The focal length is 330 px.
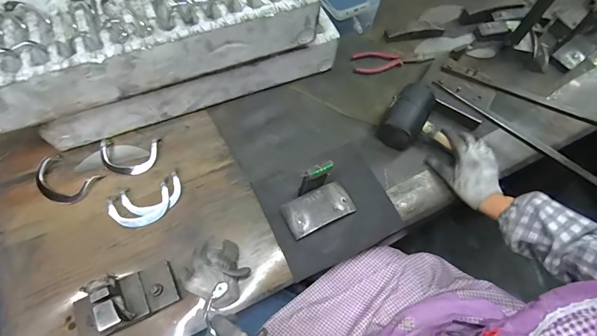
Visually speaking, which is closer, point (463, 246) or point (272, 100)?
point (272, 100)

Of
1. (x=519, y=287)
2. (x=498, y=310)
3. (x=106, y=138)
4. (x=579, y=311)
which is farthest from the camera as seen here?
(x=519, y=287)

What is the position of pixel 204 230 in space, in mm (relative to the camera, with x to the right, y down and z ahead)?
(-152, 101, 538)

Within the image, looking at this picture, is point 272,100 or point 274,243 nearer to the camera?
point 274,243

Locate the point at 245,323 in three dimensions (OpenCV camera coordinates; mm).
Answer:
(-90, 263, 559)

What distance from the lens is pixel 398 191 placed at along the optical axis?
59.5 cm

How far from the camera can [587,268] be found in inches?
17.19

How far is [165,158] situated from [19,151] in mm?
246

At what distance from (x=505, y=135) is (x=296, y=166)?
414 millimetres

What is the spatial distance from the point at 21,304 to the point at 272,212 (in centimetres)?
37.7

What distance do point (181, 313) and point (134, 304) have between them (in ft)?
0.21

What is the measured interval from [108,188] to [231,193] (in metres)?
0.20

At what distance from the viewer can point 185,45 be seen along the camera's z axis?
0.49m

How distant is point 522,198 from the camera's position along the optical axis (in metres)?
0.51

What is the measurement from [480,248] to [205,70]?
4.909 feet

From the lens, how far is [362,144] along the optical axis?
0.64m

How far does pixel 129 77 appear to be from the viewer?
484mm

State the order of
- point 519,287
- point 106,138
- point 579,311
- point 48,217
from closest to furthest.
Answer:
point 579,311 < point 48,217 < point 106,138 < point 519,287

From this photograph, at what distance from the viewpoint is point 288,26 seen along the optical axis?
535 mm

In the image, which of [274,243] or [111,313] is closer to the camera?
[111,313]

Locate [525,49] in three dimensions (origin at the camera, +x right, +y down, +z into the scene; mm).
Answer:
(505, -263, 737)

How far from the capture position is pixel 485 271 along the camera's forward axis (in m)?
1.52

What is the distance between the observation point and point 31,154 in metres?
0.57
